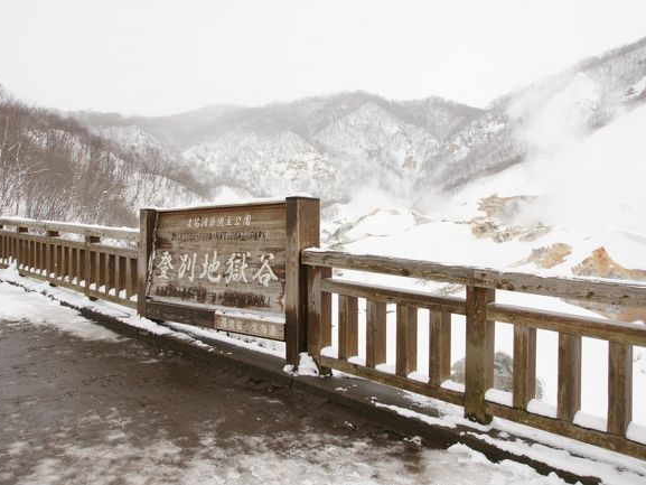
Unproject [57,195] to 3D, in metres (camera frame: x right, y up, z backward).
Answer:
(-21.07, 3.73, -40.21)

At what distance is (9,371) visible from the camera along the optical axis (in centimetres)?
455

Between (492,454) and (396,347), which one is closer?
(492,454)

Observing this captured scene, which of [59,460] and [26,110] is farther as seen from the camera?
[26,110]

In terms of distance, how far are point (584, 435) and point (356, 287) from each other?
1783mm

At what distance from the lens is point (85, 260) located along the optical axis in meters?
7.65

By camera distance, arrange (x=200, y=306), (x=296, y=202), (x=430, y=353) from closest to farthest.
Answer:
(x=430, y=353)
(x=296, y=202)
(x=200, y=306)

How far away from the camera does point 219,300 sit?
16.5 ft

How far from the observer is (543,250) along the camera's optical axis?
15564mm

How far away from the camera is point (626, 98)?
233ft

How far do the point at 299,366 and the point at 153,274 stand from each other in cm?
248

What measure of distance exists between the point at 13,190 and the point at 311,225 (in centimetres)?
3947

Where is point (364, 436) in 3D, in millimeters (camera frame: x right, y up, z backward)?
(268, -1257, -3331)

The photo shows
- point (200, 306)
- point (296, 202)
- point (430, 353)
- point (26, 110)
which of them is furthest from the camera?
point (26, 110)

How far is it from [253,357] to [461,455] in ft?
7.52

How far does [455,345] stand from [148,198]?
5551 cm

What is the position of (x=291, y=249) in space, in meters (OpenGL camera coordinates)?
(-0.27, -0.06, -4.42)

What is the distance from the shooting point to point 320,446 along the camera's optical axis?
3168 mm

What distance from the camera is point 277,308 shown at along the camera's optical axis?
454cm

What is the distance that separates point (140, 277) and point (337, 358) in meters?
3.09

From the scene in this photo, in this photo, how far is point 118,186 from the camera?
169ft

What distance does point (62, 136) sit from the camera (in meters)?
54.1
